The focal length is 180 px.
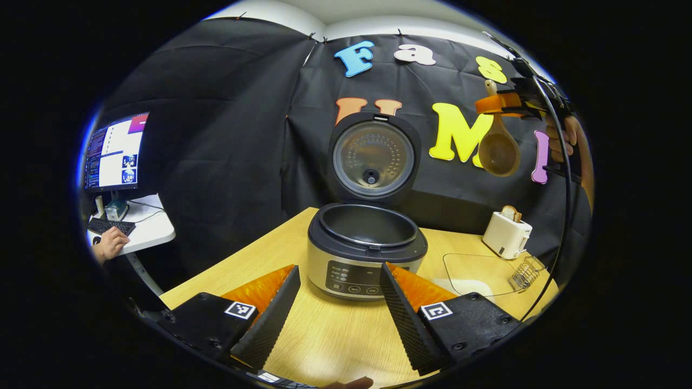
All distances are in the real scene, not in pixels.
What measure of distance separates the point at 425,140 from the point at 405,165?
35.2 cm

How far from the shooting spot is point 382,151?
1.249 feet

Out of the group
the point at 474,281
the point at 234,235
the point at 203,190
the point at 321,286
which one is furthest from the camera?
the point at 234,235

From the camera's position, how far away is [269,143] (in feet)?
2.503

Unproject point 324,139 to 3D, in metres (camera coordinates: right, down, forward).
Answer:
(-0.098, -0.304, 0.749)

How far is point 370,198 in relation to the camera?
0.416 m

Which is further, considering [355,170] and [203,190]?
[203,190]

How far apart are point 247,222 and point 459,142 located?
1065 millimetres

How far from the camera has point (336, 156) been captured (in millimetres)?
389

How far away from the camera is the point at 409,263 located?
0.214 meters

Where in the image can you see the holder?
(525, 273)

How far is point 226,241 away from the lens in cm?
69.2

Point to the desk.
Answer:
[330, 341]

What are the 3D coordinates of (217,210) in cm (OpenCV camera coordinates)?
(-61.0, 7.3, 64.6)

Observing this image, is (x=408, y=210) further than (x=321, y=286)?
Yes

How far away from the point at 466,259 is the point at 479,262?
0.165 feet

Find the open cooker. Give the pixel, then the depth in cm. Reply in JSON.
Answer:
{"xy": [366, 243], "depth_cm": 23.7}

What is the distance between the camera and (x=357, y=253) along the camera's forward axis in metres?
0.222

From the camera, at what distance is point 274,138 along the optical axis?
774 mm

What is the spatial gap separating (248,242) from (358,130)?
82.0cm
